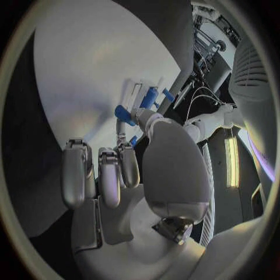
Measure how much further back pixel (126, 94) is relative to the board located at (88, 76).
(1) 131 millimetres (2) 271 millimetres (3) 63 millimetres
3
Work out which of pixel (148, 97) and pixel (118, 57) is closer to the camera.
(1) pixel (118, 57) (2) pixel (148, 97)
1
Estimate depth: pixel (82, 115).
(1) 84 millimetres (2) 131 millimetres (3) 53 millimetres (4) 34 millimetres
1
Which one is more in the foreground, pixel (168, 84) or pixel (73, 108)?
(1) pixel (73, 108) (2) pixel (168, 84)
1
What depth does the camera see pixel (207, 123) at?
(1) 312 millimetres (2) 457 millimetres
1
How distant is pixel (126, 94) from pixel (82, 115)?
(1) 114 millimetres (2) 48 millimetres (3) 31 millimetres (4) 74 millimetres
4
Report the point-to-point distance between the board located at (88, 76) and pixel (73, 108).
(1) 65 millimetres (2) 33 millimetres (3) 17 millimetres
2
